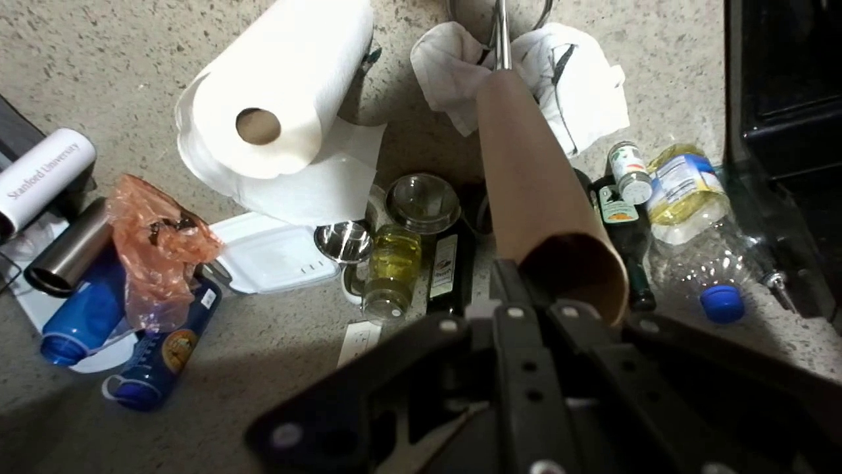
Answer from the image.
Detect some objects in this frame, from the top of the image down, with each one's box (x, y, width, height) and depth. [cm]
white paper towel roll: [193, 0, 180, 179], 43.9 cm
white cloth: [410, 22, 219, 135], 63.3 cm
yellow oil bottle: [647, 144, 83, 100], 65.9 cm
orange plastic bag: [107, 174, 116, 158], 88.1 cm
dark green glass bottle: [589, 174, 67, 137], 68.8 cm
white plastic lid: [622, 181, 31, 24], 66.9 cm
white plastic lid: [210, 213, 129, 81], 95.5 cm
white plastic lid: [0, 213, 138, 160], 97.9 cm
clear plastic bottle: [649, 216, 105, 108], 64.4 cm
yellow oil bottle: [362, 224, 60, 95], 82.8 cm
blue water bottle: [41, 245, 85, 121], 82.6 cm
blue water bottle: [102, 275, 119, 136], 87.7 cm

